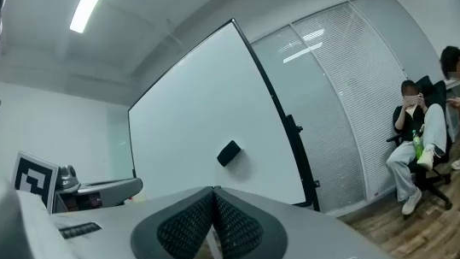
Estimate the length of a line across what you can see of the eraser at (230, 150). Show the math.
Actual size ~ 10.6 cm
Endpoints: (219, 162), (238, 144)
Apparent size = sqrt((238 - 219)**2 + (162 - 144)**2) = 26 px
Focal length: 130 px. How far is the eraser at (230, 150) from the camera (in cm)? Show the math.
Distance = focal length * actual size / apparent size = 130 * 10.6 / 26 = 53.0 cm
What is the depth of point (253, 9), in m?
1.655
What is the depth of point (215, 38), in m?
0.628
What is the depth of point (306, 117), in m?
1.257
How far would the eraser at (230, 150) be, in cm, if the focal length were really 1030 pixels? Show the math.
Distance = focal length * actual size / apparent size = 1030 * 10.6 / 26 = 419.9 cm
